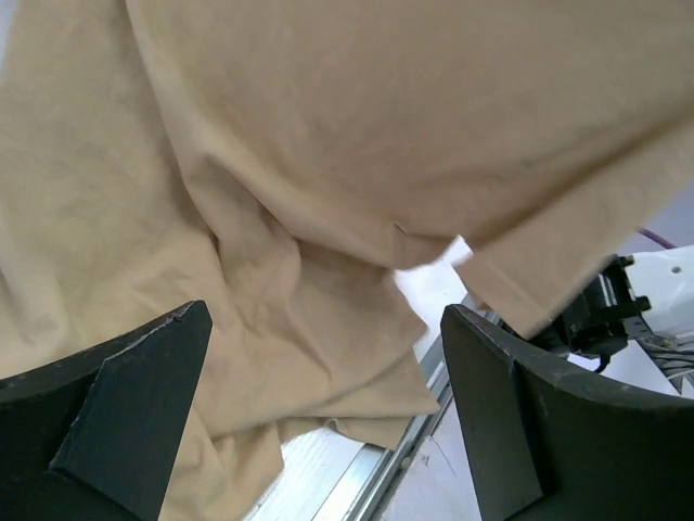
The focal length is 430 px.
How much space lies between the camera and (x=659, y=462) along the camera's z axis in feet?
0.17

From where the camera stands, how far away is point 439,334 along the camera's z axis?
456mm

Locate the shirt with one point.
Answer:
[325,163]

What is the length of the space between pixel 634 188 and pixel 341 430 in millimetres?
267

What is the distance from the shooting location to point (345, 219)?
0.33 m

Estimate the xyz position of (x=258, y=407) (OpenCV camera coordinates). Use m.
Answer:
(-0.060, 0.107, 0.318)

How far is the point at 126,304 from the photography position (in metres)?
0.30

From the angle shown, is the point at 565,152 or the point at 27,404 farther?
the point at 565,152

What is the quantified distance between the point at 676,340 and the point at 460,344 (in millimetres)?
764

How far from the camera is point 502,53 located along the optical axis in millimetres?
237

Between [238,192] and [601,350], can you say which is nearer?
[238,192]

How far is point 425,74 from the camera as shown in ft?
0.84

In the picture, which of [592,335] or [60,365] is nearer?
[60,365]

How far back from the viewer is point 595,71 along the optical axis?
0.23m

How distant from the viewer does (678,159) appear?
23.4cm

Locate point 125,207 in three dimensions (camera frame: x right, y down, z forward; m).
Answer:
(-0.167, -0.044, 0.330)

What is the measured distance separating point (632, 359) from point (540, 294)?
51.1 cm

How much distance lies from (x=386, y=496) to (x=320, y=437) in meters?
0.07
